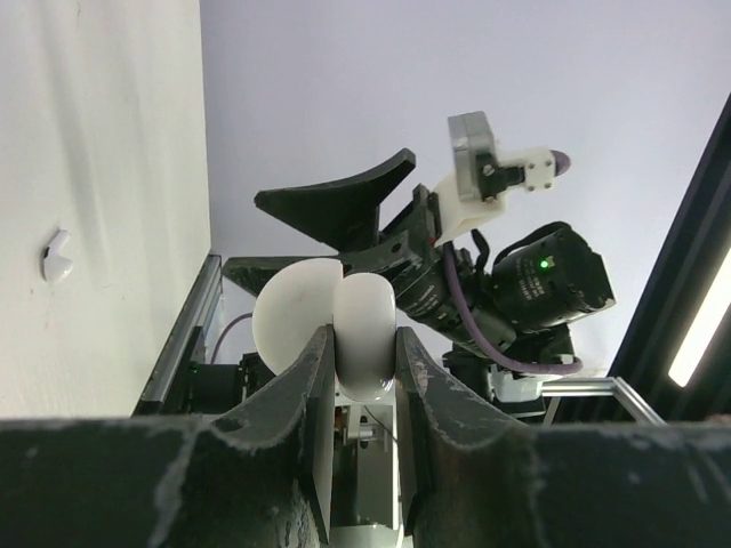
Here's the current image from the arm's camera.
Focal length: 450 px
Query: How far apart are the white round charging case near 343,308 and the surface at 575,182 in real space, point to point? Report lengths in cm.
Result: I get 83 centimetres.
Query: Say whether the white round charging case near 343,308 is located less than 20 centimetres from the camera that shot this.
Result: yes
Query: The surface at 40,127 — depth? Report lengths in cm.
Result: It's about 23 centimetres away.
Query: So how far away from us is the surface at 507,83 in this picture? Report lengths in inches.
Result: Maybe 29 inches.
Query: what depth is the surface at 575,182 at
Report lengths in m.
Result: Around 0.84 metres.
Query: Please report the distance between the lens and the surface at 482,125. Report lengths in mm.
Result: I'd estimate 257 millimetres.
